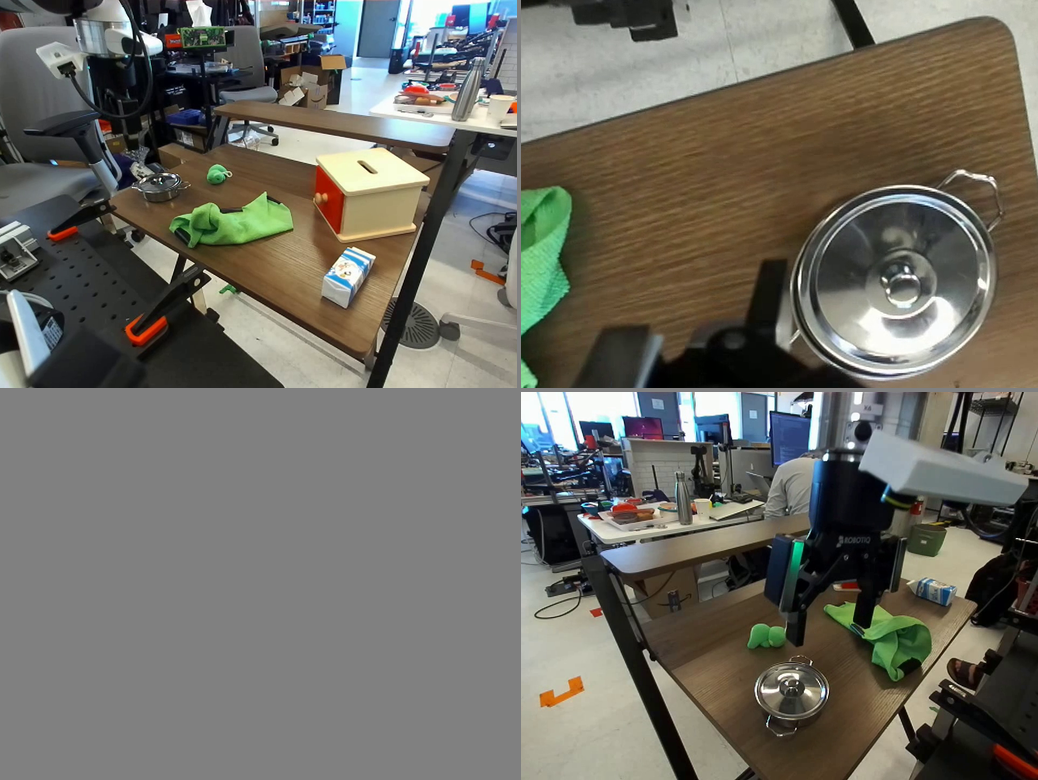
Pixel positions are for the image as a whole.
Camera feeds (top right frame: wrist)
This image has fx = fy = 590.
[request] Which has the larger distance to the camera, the point at (557,27) or the lid seen at (860,270)? Reply in plain English.
[reply] Looks like the point at (557,27).
[request] How long would a straight line from the point at (817,202) to the lid seen at (860,270) be? Roughly is fine. Reply in plain English.
[reply] Around 0.04 meters, point to point.
[request] Which sits further from the lens, the point at (690,383) or the point at (747,208)? Reply in plain English.
[reply] The more distant is the point at (747,208).
